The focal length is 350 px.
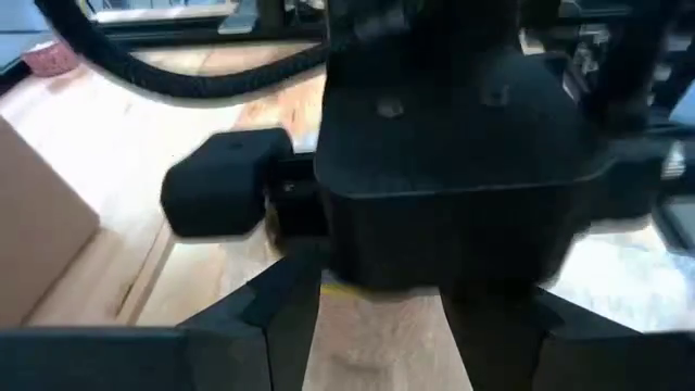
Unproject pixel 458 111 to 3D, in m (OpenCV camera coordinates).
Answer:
(0.023, -0.019, 0.075)

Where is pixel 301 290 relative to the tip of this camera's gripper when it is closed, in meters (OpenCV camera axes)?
(-0.021, 0.001, -0.032)

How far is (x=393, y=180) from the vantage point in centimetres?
6.6

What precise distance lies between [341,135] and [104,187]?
346 millimetres

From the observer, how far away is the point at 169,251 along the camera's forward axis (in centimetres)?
27.5

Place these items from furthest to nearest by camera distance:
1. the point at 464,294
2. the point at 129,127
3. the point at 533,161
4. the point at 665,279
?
the point at 129,127, the point at 665,279, the point at 464,294, the point at 533,161

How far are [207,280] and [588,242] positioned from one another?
279 mm

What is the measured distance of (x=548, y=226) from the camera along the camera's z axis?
67 millimetres

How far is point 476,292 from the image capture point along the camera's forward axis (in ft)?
0.266

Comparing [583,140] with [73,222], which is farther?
[73,222]

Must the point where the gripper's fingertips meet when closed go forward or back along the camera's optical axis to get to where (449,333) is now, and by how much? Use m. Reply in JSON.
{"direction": "forward", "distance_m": 0.107}

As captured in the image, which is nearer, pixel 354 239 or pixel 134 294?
pixel 354 239

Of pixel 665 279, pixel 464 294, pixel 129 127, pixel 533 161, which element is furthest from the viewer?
pixel 129 127

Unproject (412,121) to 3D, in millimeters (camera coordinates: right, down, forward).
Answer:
(13, -17, 76)

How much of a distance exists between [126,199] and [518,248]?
345 mm

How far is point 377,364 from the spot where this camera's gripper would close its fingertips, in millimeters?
126

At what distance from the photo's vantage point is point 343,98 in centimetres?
8.4

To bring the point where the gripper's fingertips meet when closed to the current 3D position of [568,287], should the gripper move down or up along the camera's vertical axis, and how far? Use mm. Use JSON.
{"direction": "down", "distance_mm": 40}

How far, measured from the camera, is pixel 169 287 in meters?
0.253

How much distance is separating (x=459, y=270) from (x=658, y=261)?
254 mm

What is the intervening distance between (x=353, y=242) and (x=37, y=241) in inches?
10.25

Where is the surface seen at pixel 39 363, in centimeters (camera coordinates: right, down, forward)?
(-3.0, 1.6, 3.4)

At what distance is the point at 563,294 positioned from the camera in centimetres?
23.0

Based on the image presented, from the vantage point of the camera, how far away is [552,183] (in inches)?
2.42

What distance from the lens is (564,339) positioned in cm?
5.5

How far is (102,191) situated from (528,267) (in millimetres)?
373

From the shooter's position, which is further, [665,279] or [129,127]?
[129,127]
